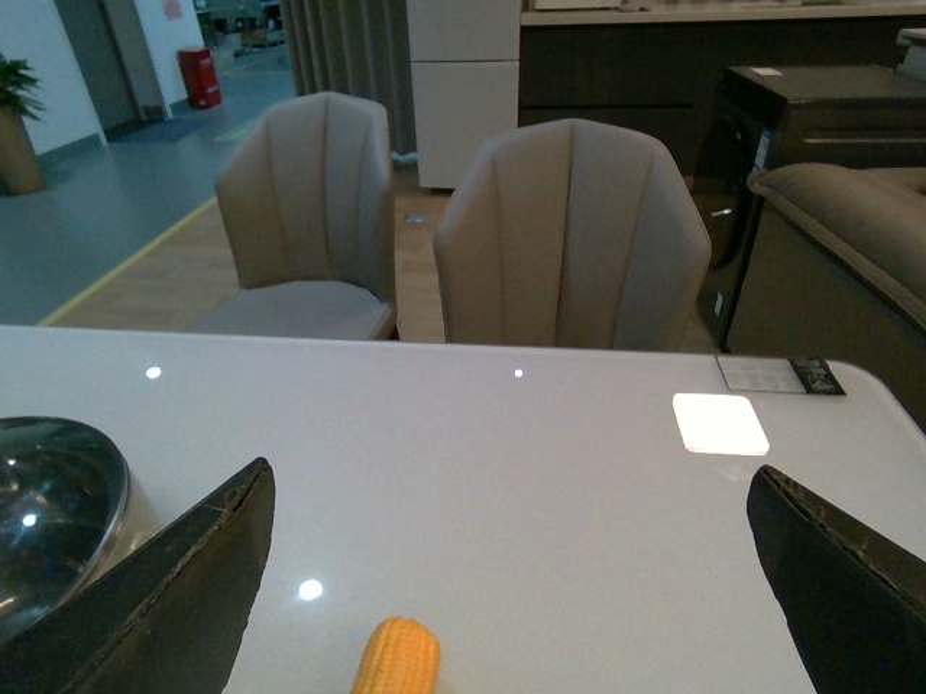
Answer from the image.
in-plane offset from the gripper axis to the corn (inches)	2.0 to the left and 11.6 down
